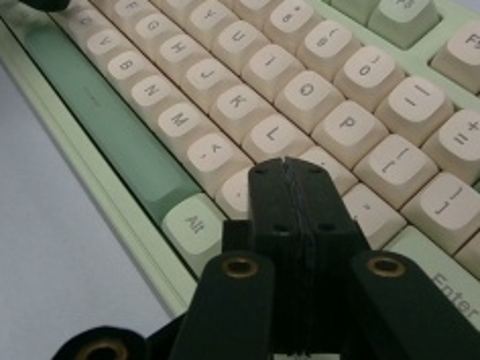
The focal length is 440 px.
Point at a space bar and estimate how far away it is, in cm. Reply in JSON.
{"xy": [161, 184], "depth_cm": 14.2}
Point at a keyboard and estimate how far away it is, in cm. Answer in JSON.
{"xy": [241, 49], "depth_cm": 16.2}
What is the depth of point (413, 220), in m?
0.122
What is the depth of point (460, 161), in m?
0.123
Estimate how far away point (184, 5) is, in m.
0.182
